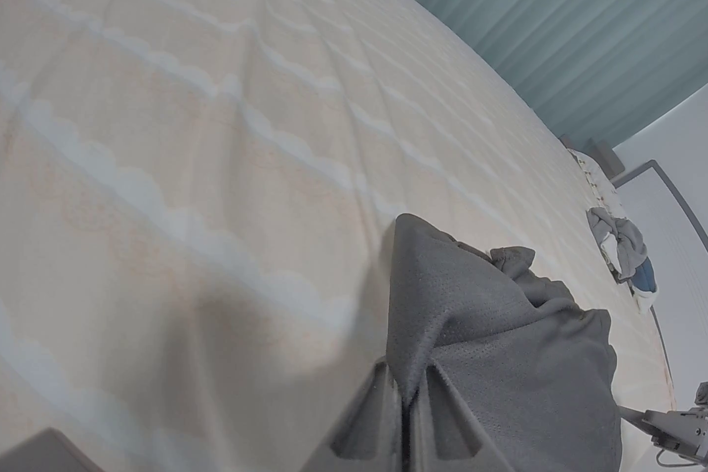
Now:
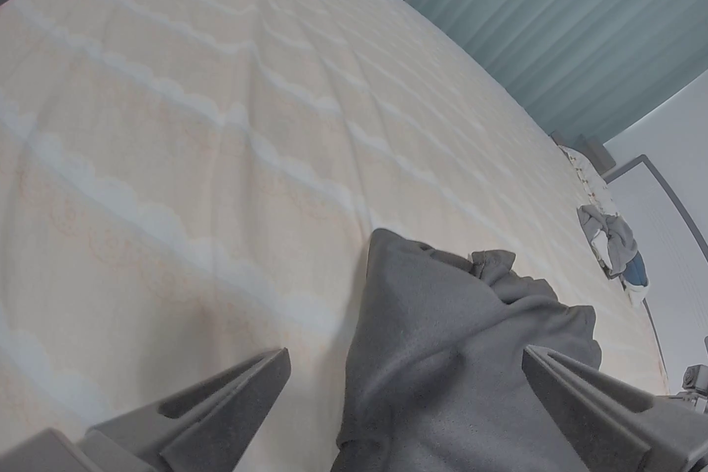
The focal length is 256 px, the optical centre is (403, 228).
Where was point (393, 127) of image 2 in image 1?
[398, 112]
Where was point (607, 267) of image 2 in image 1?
[616, 271]
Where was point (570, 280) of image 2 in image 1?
[580, 282]
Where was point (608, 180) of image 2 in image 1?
[617, 184]
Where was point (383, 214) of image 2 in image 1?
[387, 196]
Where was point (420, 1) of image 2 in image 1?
[430, 1]
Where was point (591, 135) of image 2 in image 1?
[600, 139]
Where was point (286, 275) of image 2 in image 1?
[270, 253]
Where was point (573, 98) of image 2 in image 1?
[582, 101]
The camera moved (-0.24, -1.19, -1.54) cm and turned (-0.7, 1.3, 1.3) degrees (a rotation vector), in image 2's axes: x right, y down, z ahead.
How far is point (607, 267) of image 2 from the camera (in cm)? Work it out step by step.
Match in image 1: (616, 271)
Lens distortion: too large to triangulate
Depth by eye ≈ 60.8 cm
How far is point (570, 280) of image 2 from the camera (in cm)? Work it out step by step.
Match in image 1: (580, 282)
Lens distortion: too large to triangulate
Depth by eye ≈ 37.3 cm
